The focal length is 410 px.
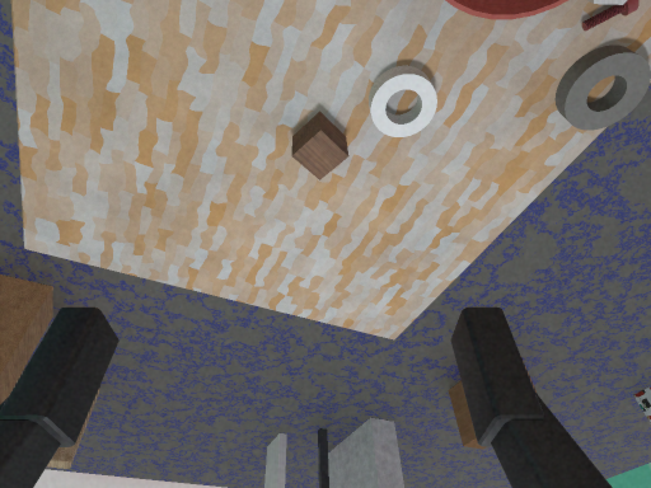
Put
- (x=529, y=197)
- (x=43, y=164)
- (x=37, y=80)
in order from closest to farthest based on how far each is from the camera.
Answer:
1. (x=37, y=80)
2. (x=43, y=164)
3. (x=529, y=197)

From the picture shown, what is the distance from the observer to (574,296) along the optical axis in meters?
2.092

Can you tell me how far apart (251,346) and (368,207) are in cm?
200.8

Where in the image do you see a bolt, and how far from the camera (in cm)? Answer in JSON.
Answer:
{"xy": [610, 13], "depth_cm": 31.6}

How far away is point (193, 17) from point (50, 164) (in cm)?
21.4

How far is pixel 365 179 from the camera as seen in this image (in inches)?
16.87

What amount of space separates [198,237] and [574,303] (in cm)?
222.0

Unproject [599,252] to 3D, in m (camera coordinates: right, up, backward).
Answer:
(1.260, -0.038, -1.871)

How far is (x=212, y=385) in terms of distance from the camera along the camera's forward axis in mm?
2599

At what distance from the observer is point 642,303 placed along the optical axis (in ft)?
7.048

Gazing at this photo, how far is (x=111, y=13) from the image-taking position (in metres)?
0.315

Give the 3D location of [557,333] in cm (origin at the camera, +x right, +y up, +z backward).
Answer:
(132.3, -51.1, -232.0)

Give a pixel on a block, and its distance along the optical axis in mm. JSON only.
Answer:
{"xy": [319, 146], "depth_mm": 359}

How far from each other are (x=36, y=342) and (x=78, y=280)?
1.200 feet

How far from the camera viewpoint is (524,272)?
195.1cm

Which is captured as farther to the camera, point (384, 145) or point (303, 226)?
point (303, 226)

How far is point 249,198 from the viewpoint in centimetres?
44.1

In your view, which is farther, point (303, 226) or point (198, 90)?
point (303, 226)

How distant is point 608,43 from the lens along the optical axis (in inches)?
13.48
